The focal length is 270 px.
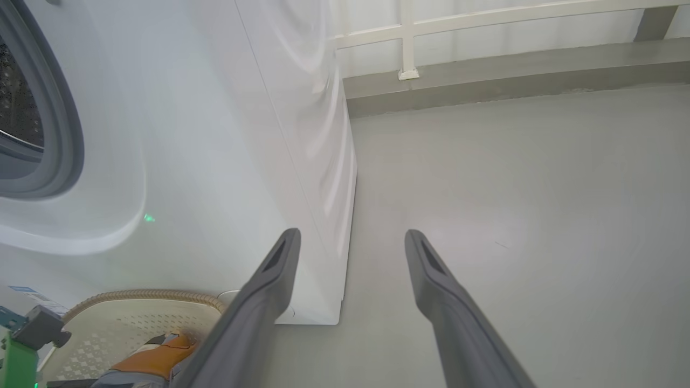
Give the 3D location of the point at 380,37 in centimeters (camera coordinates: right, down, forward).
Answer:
(13.2, -62.2, 91.7)

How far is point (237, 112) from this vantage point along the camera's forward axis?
0.174 m

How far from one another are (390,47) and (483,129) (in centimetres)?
49.5

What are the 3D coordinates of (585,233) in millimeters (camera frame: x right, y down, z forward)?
(437, 32, 461)

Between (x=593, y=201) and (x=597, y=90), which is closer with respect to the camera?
(x=593, y=201)

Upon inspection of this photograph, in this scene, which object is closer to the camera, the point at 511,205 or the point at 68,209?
the point at 68,209

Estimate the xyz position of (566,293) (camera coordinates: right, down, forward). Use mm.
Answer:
(345, 121, 395)

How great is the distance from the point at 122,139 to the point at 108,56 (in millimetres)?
68

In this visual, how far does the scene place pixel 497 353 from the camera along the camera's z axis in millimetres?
61

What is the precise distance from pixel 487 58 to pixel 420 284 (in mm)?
1212

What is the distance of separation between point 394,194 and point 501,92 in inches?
22.71

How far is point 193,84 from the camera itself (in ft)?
0.532

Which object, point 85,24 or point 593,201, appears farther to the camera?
point 593,201

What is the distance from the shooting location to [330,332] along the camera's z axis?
1.383ft

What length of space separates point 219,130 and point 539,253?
0.520 meters

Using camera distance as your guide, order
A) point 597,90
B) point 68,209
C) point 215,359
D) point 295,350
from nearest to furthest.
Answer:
point 215,359
point 68,209
point 295,350
point 597,90

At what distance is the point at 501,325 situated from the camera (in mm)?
381

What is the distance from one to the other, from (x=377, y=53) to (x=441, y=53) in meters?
0.261

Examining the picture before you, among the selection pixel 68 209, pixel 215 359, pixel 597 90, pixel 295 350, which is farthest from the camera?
pixel 597 90

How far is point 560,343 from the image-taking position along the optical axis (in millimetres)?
351

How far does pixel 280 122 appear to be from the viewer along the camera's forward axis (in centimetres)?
22.8

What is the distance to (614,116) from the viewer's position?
2.261ft

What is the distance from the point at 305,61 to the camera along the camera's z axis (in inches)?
12.20
